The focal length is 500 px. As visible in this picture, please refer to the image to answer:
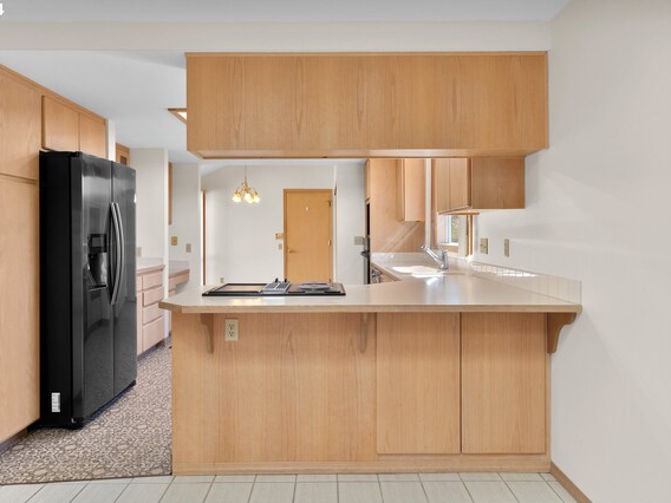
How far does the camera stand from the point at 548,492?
235 cm

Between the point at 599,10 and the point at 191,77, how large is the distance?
1894 mm

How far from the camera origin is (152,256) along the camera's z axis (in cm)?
535

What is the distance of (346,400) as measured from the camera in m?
2.55

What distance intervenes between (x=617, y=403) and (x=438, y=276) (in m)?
1.80

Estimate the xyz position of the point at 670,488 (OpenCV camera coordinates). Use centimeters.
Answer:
(113, 80, 171)

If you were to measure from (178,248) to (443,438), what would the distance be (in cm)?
465

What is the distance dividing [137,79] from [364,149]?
1.51 m

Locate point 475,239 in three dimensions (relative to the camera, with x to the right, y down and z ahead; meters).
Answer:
(1.04, -0.09, 3.73)

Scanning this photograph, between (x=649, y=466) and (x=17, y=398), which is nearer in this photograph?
(x=649, y=466)

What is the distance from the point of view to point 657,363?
177 centimetres

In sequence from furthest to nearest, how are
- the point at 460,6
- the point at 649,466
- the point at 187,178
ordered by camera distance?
the point at 187,178, the point at 460,6, the point at 649,466

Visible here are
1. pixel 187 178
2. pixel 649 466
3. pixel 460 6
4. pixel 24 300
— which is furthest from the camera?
pixel 187 178

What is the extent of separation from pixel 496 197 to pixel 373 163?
3.06 meters

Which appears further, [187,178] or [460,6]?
[187,178]

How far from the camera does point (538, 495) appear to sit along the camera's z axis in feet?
7.62

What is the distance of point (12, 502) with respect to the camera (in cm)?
226

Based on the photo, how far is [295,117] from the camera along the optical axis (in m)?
2.57

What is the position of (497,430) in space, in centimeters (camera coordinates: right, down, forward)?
(82, 90, 254)

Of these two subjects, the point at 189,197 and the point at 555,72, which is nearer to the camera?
the point at 555,72

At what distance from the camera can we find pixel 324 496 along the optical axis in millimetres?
2314

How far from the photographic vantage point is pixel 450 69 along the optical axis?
260 centimetres

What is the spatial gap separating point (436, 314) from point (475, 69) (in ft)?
4.20
